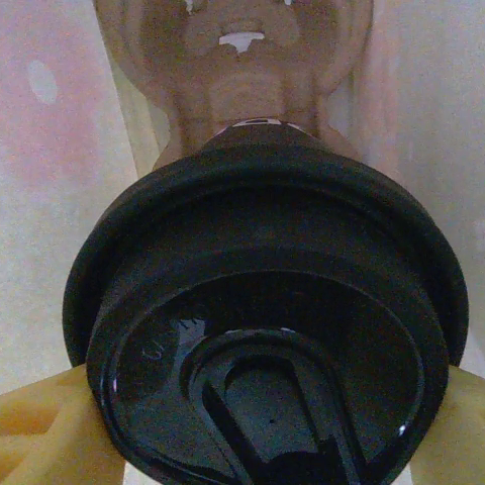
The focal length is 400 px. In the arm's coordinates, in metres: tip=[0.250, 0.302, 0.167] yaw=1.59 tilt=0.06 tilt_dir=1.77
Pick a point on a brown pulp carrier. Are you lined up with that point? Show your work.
Brown pulp carrier: at (236, 62)
Spot straight below the gripper: (269, 384)
Offset right in the image ≈ -0.007 m
Offset up in the image ≈ 0.066 m
Image right, in the arm's axes = (cos(yaw), sin(yaw)) = (cos(1.59), sin(1.59)) = (-0.019, 1.000)
Image up, in the arm's axes = (-sin(yaw), cos(yaw)) = (-1.000, -0.019)
Move = offset right · image right + offset up · image up = -0.007 · (-0.019, 1.000) + 0.066 · (-1.000, -0.019) = (-0.066, -0.008) m
Goal = tip + move = (0.250, 0.302) + (-0.066, -0.008) = (0.184, 0.294) m
Length of the move = √((-0.066)² + (-0.008)²) = 0.066 m
Lined up (within 0.02 m)? 0.066 ≥ 0.02, so no
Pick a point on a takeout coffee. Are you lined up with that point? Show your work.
Takeout coffee: at (267, 333)
Spot straight below the gripper: (269, 384)
Offset right in the image ≈ -0.002 m
Offset up in the image ≈ 0.025 m
Image right, in the arm's axes = (cos(yaw), sin(yaw)) = (cos(1.59), sin(1.59)) = (-0.019, 1.000)
Image up, in the arm's axes = (-sin(yaw), cos(yaw)) = (-1.000, -0.019)
Move = offset right · image right + offset up · image up = -0.002 · (-0.019, 1.000) + 0.025 · (-1.000, -0.019) = (-0.025, -0.002) m
Goal = tip + move = (0.250, 0.302) + (-0.025, -0.002) = (0.225, 0.300) m
Length of the move = √((-0.025)² + (-0.002)²) = 0.025 m
Lined up (within 0.02 m)? 0.025 ≥ 0.02, so no
